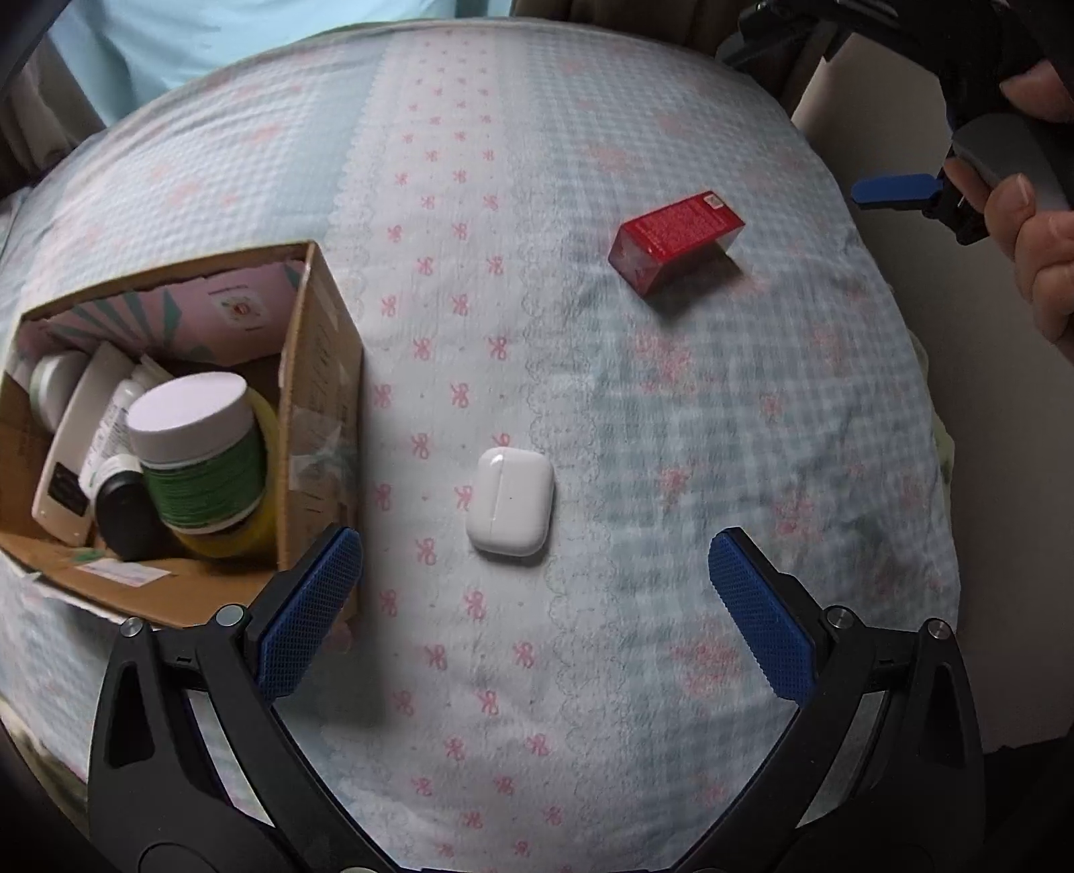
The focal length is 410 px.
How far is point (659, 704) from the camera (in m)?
0.197
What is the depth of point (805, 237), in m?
0.321
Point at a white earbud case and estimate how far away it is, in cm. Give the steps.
Pixel: (511, 502)
Endpoints: (501, 556), (519, 447)
Size in the image = √((519 − 501)² + (556 − 447)²) = 110 px
Real size ≈ 5.8 cm
Depth = focal length × real size / size in the image = 410 × 5.8 / 110 = 21.6 cm
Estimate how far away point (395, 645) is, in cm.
19.7
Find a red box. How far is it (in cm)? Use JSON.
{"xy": [675, 240], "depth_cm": 25.4}
